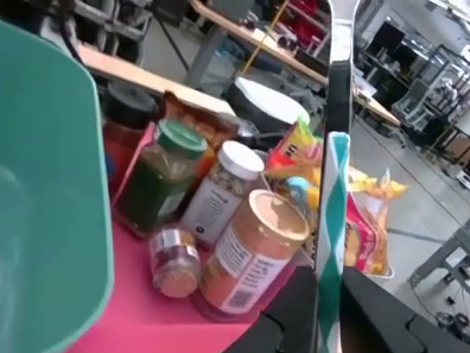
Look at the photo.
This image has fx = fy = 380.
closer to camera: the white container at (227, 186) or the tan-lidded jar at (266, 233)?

the tan-lidded jar

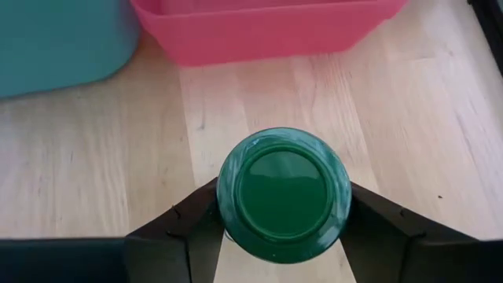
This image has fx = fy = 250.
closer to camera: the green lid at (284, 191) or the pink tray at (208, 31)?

the green lid

